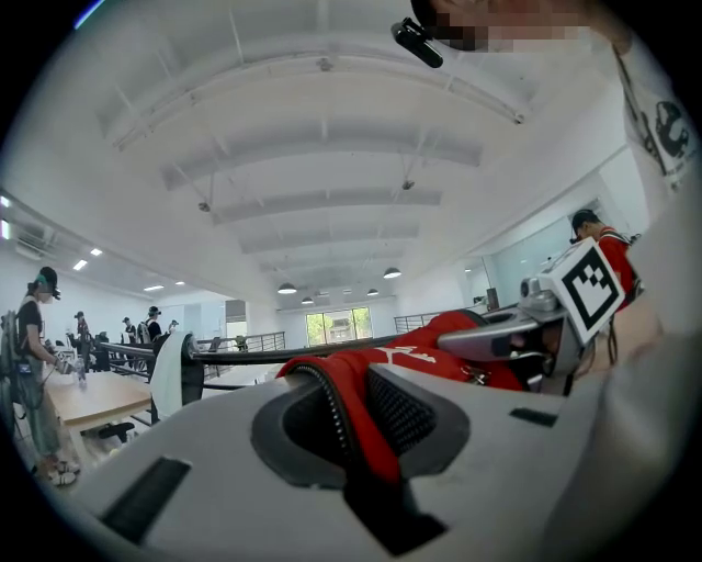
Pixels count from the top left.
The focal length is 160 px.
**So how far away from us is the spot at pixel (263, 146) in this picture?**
194.2 cm

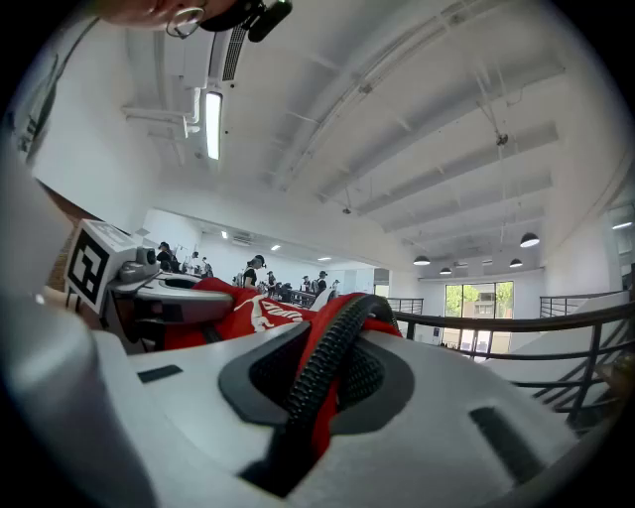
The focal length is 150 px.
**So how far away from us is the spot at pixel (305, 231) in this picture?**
410.9 cm

